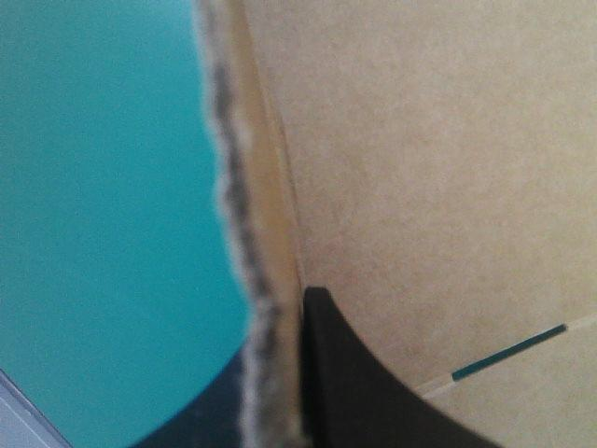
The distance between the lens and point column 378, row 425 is 0.062m.
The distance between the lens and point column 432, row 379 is 0.266m.
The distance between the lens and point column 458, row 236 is 0.246m.
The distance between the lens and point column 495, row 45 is 0.223m.
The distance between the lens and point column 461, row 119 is 0.235m.
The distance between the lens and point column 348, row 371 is 0.079m.
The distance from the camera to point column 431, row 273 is 0.255m.
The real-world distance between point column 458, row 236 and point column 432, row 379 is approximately 0.086m.
